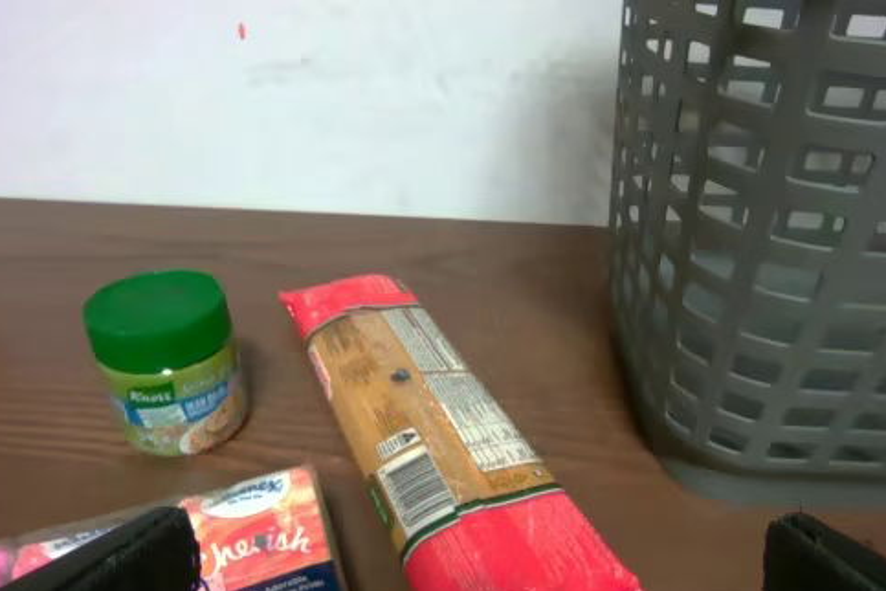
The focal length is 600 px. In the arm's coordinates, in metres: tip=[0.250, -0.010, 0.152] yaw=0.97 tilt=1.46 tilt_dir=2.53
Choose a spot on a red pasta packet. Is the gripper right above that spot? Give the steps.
Red pasta packet: at (520, 579)
Spot straight below the gripper: below the image
Error right in the image ~ 0.024 m
Error up in the image ~ 0.085 m
Image right, in the arm's axes = (cos(yaw), sin(yaw)) = (cos(0.97), sin(0.97)) = (0.565, 0.825)
Image up, in the arm's axes = (-sin(yaw), cos(yaw)) = (-0.825, 0.565)
Move = error right * image right + error up * image up = 0.024 * (0.565, 0.825) + 0.085 * (-0.825, 0.565) = (-0.057, 0.068) m
Target = tip + move = (0.250, -0.010) + (-0.057, 0.068) = (0.193, 0.058) m
Distance to move = sqrt((-0.057)**2 + 0.068**2) = 0.089 m
Lined up (within 0.02 m)? 0.089 >= 0.02, so no
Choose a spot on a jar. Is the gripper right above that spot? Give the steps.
Jar: at (156, 314)
Spot straight below the gripper: below the image
Error right in the image ~ -0.154 m
Error up in the image ~ 0.187 m
Image right, in the arm's axes = (cos(yaw), sin(yaw)) = (cos(0.97), sin(0.97)) = (0.565, 0.825)
Image up, in the arm's axes = (-sin(yaw), cos(yaw)) = (-0.825, 0.565)
Move = error right * image right + error up * image up = -0.154 * (0.565, 0.825) + 0.187 * (-0.825, 0.565) = (-0.241, -0.021) m
Target = tip + move = (0.250, -0.010) + (-0.241, -0.021) = (0.009, -0.031) m
Distance to move = sqrt((-0.241)**2 + (-0.021)**2) = 0.242 m
Lined up (within 0.02 m)? 0.242 >= 0.02, so no
